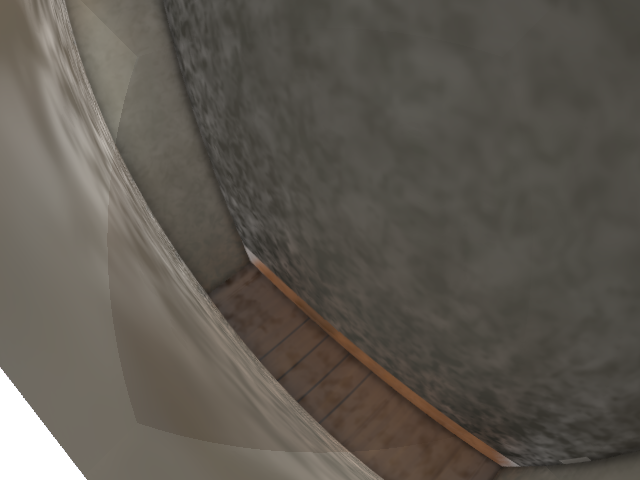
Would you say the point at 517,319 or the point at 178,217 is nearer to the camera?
the point at 517,319

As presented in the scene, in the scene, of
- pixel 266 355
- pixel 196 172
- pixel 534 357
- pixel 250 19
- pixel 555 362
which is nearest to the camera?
pixel 555 362

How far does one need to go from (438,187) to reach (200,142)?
59.5cm

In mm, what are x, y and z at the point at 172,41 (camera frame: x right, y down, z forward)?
(-319, -429, 412)

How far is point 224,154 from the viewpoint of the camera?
545 mm

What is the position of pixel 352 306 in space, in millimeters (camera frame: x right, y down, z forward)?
(61, 125, 497)

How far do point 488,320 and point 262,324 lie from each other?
675mm

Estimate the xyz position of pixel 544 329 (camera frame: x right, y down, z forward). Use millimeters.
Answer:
(215, 86, 186)

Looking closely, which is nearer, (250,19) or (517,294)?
(517,294)

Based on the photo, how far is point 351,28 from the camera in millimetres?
171

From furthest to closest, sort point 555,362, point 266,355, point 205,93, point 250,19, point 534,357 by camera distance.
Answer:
1. point 266,355
2. point 205,93
3. point 250,19
4. point 534,357
5. point 555,362

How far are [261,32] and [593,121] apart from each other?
1.049 ft

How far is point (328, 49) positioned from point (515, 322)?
0.317 m

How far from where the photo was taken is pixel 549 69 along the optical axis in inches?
3.61

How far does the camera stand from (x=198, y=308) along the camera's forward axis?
173 mm

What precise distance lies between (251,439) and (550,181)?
0.668ft

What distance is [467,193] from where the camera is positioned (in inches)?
7.53

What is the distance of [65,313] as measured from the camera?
0.017 meters

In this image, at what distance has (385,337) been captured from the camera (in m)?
0.468

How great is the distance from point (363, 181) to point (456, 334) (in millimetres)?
224

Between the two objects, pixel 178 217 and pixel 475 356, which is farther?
pixel 178 217

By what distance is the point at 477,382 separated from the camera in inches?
12.51

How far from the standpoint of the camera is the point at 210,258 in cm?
81.5
